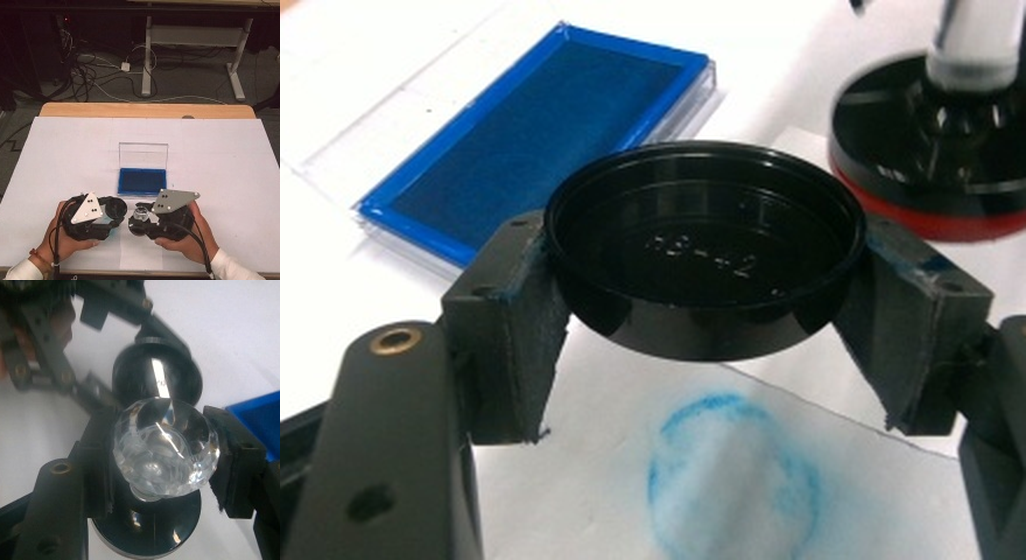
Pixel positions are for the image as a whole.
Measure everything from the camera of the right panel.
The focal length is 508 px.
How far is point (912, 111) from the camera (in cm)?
11.1
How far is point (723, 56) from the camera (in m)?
0.244
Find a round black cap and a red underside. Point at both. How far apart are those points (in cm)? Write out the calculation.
Round black cap: at (706, 238), depth ≈ 9.3 cm
Red underside: at (945, 225), depth ≈ 10.3 cm
Offset in the image plane ≈ 5.0 cm
Depth offset = 10.3 - 9.3 = 1.0 cm
Distance = √(offset in the image plane² + depth offset²) = √(5.0² + 1.0²) = 5.1 cm
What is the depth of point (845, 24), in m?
0.248
